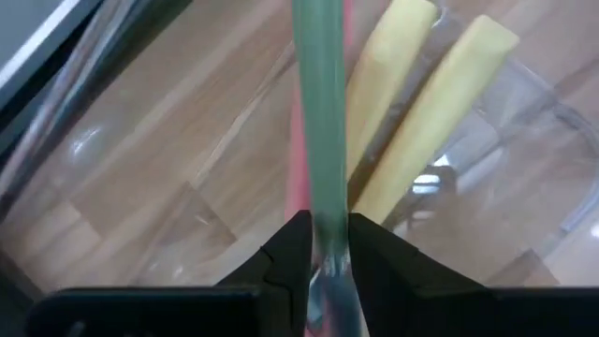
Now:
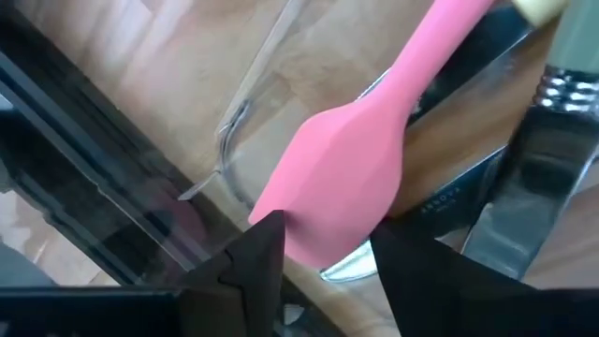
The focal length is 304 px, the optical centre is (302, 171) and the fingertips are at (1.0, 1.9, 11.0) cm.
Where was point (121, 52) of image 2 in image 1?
[64, 263]
